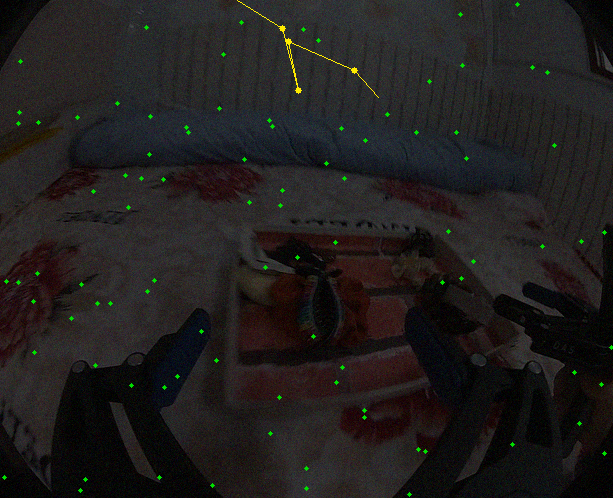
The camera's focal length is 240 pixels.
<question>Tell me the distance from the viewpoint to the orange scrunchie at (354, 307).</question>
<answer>The orange scrunchie at (354, 307) appears at a camera distance of 0.210m.</answer>
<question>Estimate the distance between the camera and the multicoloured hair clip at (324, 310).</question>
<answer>The distance from the camera to the multicoloured hair clip at (324, 310) is 0.197m.</answer>
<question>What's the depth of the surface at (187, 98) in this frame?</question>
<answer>By my estimate, the surface at (187, 98) is 0.867m from the camera.</answer>
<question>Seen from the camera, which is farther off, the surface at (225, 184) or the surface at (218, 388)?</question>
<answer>As for the surface at (225, 184) and the surface at (218, 388), the farther away is the surface at (225, 184).</answer>
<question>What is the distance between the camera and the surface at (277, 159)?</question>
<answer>The surface at (277, 159) has a depth from the camera of 0.679m.</answer>
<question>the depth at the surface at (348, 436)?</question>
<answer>The surface at (348, 436) lies at roughly 0.139m from the camera.</answer>
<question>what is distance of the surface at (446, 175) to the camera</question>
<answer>In camera coordinates, the surface at (446, 175) has a depth of 0.730m.</answer>
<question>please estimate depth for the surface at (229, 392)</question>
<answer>The range from the camera to the surface at (229, 392) is 0.131m.</answer>
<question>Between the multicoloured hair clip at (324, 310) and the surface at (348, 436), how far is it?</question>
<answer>The Euclidean distance from the surface at (348, 436) to the multicoloured hair clip at (324, 310) measures 0.113m.</answer>
